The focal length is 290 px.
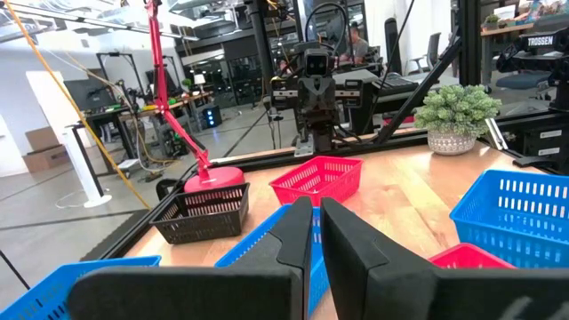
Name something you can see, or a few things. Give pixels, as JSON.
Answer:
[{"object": "thin slit", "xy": [316, 221]}]

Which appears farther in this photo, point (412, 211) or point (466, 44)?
point (466, 44)

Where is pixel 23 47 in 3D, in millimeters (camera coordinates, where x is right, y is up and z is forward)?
(-3992, 1750, 4330)

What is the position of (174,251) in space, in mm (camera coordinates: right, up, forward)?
(-184, -144, 470)

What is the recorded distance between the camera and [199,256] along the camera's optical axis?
1.450 feet

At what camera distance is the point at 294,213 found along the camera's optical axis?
89mm

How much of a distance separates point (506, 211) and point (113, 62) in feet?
17.180

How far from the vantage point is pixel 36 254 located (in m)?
2.338

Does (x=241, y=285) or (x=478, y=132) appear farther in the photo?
(x=478, y=132)

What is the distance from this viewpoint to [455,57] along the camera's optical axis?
655mm

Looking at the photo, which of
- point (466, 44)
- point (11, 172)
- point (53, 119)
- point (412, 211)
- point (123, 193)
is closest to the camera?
point (412, 211)

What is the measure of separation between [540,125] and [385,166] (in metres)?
0.401

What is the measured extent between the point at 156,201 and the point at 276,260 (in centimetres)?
319.9

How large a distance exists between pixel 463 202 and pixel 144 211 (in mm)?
2963

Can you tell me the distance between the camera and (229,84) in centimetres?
487.5

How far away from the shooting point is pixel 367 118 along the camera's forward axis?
106.9 centimetres

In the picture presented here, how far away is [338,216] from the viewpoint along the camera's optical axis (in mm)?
86

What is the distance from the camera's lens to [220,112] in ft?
16.785
